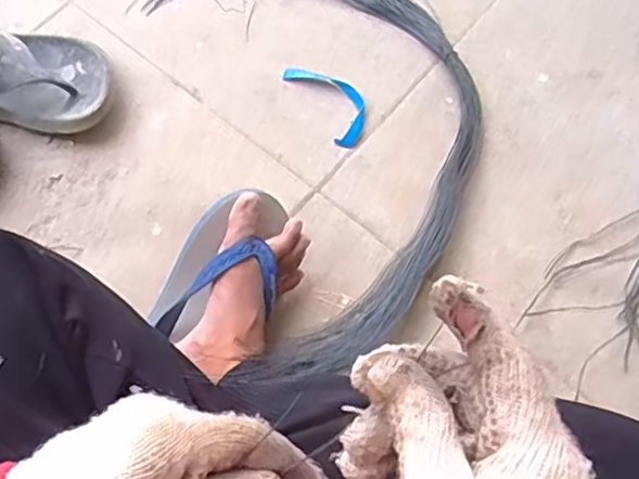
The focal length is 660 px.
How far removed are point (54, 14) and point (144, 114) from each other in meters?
0.190

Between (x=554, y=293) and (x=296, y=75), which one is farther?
(x=296, y=75)

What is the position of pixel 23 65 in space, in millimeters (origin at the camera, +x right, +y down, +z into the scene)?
(-322, -189, 709)

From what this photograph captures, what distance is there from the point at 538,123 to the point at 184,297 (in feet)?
1.422

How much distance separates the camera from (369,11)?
2.598 ft

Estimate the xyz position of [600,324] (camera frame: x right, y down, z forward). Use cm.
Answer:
(27.1, 8.2, 64.3)

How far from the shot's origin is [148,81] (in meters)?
0.773

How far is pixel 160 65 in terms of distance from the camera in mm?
780

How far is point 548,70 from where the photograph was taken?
765 millimetres

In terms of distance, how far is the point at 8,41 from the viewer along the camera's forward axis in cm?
71.5

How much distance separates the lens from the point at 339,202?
2.329 ft

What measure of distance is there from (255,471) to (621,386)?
0.461 meters

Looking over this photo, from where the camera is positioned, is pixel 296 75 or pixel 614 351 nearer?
pixel 614 351

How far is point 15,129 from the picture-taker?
0.749m

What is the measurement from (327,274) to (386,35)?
30.7 cm

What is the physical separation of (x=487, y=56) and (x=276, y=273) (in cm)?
37.4

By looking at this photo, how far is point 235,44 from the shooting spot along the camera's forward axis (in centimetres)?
78.9

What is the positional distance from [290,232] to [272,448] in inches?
13.37

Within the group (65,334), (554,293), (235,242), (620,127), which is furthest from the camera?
(620,127)

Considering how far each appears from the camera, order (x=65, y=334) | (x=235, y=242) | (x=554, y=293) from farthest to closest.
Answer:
1. (x=554, y=293)
2. (x=235, y=242)
3. (x=65, y=334)

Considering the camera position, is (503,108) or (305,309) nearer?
(305,309)

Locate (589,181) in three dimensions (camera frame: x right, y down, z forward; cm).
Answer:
(29.0, -6.2, 71.5)

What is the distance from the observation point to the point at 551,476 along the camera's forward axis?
24.2 centimetres
